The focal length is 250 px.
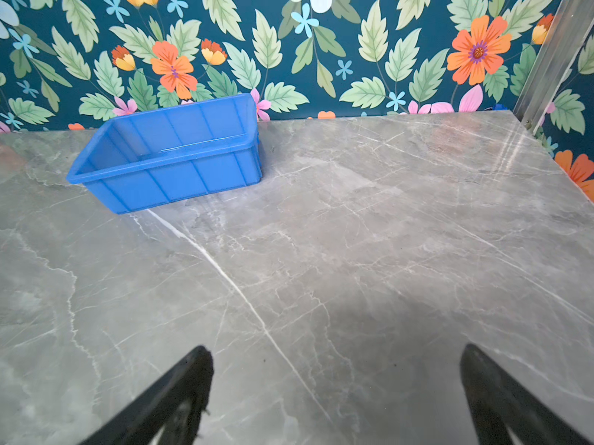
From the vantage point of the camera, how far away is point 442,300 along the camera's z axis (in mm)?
195

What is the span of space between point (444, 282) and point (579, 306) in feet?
0.326

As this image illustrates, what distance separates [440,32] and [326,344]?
408mm

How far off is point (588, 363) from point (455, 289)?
0.293 feet

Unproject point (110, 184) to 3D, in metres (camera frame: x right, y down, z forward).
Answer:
(-0.203, -0.040, 0.307)

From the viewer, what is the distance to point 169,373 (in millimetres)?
81

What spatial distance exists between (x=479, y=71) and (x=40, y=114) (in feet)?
2.645

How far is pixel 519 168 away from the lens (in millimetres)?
275

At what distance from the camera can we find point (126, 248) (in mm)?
303

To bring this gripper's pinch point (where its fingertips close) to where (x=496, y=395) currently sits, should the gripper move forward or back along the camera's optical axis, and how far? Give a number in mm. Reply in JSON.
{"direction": "back", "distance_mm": 28}

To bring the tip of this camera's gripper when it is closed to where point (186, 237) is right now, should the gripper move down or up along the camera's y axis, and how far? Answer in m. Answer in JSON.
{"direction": "up", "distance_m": 0.033}

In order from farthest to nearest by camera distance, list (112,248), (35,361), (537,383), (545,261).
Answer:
(112,248), (35,361), (545,261), (537,383)

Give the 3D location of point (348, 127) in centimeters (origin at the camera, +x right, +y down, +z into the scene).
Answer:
(8.6, -14.4, 39.2)

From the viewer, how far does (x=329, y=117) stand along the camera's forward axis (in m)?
0.440

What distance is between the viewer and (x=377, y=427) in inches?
6.14

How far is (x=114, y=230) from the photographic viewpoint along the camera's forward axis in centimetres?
32.7

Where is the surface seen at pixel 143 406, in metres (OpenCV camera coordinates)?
(-0.038, 0.044, 0.071)

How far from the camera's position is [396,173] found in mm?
307

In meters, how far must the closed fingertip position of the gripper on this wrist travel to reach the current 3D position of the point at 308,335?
0.112

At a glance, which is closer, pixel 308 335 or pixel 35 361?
pixel 308 335

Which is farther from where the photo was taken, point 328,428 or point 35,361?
point 35,361

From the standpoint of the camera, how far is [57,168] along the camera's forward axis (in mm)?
448

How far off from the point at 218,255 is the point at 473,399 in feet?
0.785

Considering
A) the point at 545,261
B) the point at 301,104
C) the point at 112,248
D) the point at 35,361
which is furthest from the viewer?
the point at 301,104

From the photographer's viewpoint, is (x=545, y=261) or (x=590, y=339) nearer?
(x=590, y=339)

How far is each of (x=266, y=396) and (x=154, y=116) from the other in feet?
1.190

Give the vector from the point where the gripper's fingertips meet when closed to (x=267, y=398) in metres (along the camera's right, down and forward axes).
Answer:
(-0.031, 0.066, 0.085)
